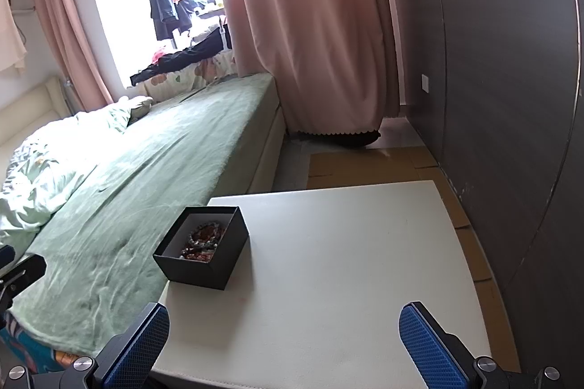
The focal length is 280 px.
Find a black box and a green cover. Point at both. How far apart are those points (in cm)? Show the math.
Black box: at (212, 274), depth ≈ 34.9 cm
Green cover: at (197, 147), depth ≈ 81.0 cm
Gap in the image plane ≈ 35.5 cm
Depth gap = 81.0 - 34.9 = 46.1 cm
Total distance = sqrt(gap in the image plane^2 + depth gap^2) = sqrt(35.5^2 + 46.1^2) = 58.2 cm
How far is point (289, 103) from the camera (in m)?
1.511
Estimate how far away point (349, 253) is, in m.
0.372
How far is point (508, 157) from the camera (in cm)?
57.1
